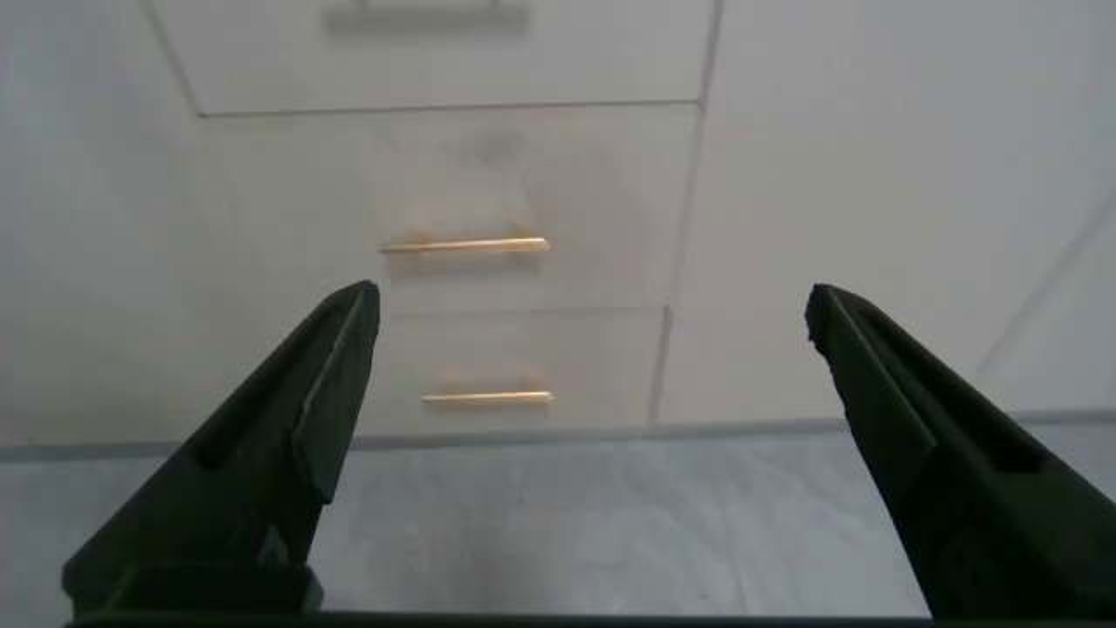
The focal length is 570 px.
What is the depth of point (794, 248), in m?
0.56
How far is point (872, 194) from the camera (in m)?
0.52
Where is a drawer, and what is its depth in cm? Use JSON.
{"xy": [276, 54], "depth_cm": 40.4}
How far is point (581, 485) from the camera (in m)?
0.74
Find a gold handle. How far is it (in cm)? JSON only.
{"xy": [529, 398], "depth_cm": 71.6}
